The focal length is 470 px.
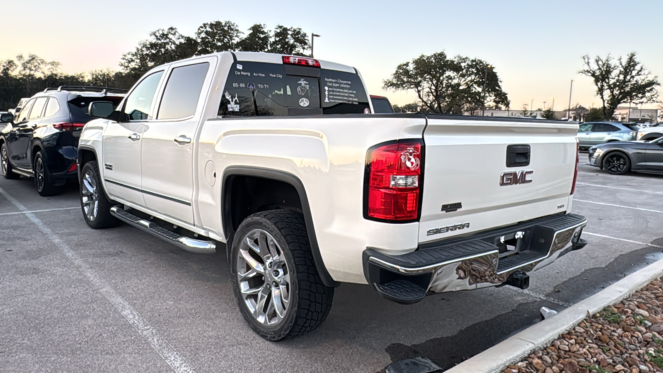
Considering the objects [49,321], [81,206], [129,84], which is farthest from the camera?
[129,84]

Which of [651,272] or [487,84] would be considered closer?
[651,272]

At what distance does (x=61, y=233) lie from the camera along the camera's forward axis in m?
5.68

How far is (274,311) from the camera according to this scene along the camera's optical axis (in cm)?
313

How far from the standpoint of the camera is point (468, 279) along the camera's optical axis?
2.61m

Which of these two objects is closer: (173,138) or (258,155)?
(258,155)

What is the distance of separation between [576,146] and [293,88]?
2.43 metres

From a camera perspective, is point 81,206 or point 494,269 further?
point 81,206

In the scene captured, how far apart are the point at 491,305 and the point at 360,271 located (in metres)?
1.81

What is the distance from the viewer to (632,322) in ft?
10.7

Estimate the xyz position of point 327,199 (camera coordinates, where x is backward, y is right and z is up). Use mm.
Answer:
(-2652, -25, -76)

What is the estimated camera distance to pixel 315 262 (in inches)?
110

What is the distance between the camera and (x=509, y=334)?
337cm

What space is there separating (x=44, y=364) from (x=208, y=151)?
5.61ft

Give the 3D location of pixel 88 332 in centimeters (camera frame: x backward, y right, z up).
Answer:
(-317, -164, -99)

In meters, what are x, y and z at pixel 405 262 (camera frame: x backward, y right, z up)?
(-2.37, 0.38, -0.38)

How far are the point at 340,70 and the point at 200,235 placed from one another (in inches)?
84.8

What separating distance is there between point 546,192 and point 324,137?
5.58ft

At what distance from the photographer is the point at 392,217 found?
2.42 meters

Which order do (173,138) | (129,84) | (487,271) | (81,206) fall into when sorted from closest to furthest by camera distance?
(487,271) → (173,138) → (81,206) → (129,84)

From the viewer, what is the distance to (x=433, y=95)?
5794cm

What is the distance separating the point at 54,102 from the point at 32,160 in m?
1.18

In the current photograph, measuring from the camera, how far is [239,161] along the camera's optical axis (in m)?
3.23
